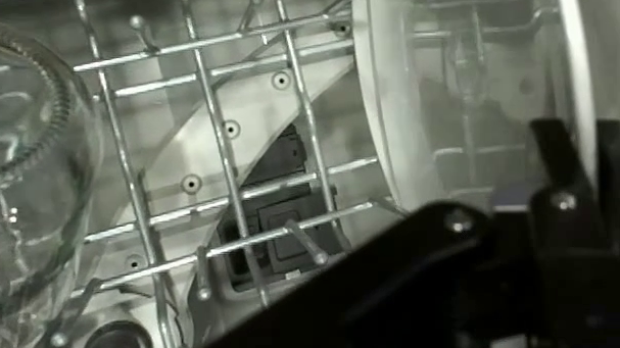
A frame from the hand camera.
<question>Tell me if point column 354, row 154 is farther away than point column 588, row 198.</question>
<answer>Yes.</answer>
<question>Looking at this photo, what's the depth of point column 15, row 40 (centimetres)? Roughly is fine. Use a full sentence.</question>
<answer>Relative to the camera, point column 15, row 40 sits at a depth of 22 cm.</answer>
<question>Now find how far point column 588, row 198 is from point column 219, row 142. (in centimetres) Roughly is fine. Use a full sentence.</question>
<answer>Measured point to point, point column 219, row 142 and point column 588, row 198 are 24 cm apart.</answer>
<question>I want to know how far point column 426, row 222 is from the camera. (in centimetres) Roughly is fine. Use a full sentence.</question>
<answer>The camera depth at point column 426, row 222 is 12 cm.</answer>
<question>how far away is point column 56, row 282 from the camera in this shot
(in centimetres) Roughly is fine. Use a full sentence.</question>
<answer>Along the camera's viewing axis, point column 56, row 282 is 24 cm out.</answer>
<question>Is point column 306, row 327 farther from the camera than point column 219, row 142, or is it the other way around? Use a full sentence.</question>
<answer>Of point column 306, row 327 and point column 219, row 142, the camera is farther from point column 219, row 142.</answer>
